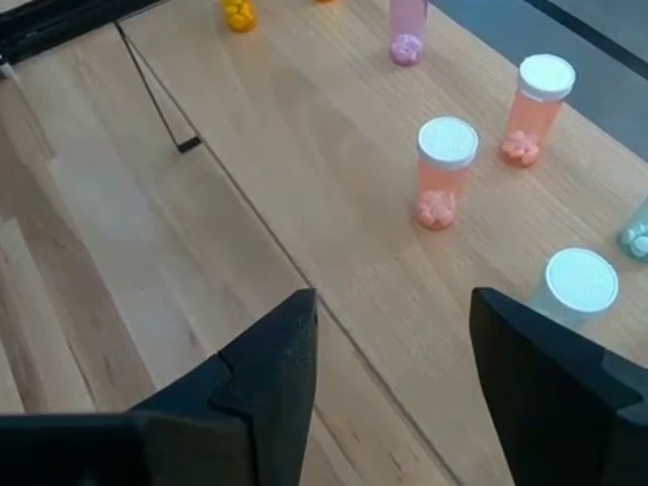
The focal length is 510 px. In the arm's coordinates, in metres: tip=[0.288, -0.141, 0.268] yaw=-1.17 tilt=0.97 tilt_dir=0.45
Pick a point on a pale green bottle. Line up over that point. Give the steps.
Pale green bottle: at (578, 284)
Where the gripper would land: (394, 484)
Offset right in the image ≈ 0.068 m
Offset up in the image ≈ 0.040 m
Image right, in the arm's axes = (cos(yaw), sin(yaw)) = (cos(-1.17), sin(-1.17)) = (0.390, -0.921)
Image up, in the arm's axes = (-sin(yaw), cos(yaw)) = (0.921, 0.390)
Move = offset right × image right + offset up × image up = 0.068 × (0.390, -0.921) + 0.040 × (0.921, 0.390) = (0.063, -0.047) m
New position = tip + move = (0.288, -0.141) + (0.063, -0.047) = (0.351, -0.188) m
Distance to move = √(0.063² + (-0.047)²) = 0.079 m
Already lined up (within 0.02 m)? 0.079 ≥ 0.02, so no
